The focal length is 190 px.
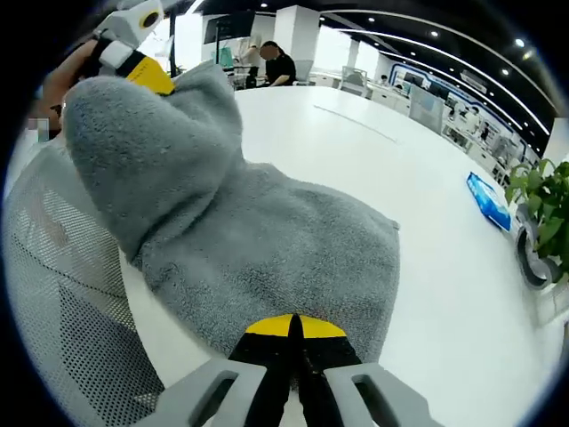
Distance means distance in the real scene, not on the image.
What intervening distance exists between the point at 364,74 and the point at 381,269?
9.954 feet

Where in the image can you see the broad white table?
(462, 294)

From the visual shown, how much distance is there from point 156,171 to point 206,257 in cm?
7.5

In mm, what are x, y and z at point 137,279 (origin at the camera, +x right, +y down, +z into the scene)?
(-135, 46, 118)

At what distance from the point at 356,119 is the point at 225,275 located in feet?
1.756

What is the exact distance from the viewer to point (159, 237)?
0.130m

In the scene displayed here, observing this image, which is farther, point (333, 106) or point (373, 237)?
point (333, 106)

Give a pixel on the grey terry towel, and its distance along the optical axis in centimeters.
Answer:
[268,249], 13.6 centimeters

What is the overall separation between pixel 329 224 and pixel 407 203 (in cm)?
14.8

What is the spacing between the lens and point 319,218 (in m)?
0.151

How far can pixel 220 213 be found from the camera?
0.510ft

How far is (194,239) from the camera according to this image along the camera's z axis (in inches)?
5.41

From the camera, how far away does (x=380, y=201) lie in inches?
8.30

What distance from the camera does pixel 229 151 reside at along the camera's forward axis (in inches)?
6.04

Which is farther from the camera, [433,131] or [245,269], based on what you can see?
[433,131]

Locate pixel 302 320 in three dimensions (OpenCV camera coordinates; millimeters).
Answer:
(6, 51, 94)

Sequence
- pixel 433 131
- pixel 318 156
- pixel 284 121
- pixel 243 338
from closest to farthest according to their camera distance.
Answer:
pixel 243 338
pixel 318 156
pixel 284 121
pixel 433 131

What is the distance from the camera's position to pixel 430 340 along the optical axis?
0.340ft

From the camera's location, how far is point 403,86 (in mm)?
3737
